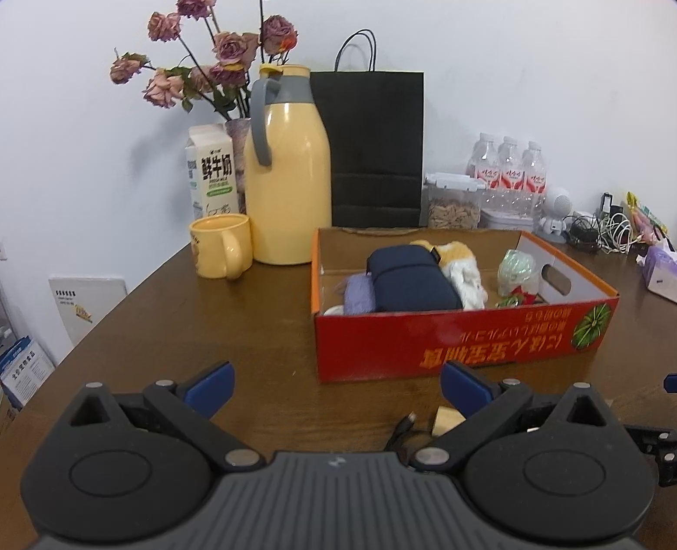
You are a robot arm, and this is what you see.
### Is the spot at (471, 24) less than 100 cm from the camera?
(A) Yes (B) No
A

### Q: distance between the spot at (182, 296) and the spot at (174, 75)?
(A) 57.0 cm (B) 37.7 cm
B

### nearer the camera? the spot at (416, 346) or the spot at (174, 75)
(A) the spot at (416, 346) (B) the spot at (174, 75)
A

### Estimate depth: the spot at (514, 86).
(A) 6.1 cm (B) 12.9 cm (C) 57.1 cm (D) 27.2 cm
C

